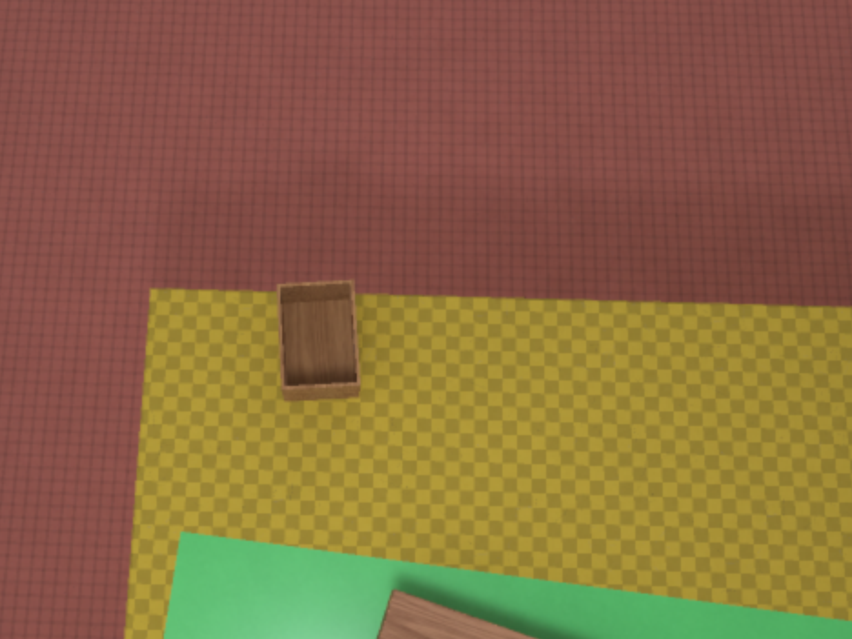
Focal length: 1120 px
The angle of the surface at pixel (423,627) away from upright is 90 deg.
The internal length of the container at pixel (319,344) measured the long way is 77 millimeters.
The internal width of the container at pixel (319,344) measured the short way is 54 millimeters.
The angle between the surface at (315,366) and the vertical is 90 deg.
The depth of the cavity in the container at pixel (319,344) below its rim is 46 millimeters.
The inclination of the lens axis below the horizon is 75 deg.
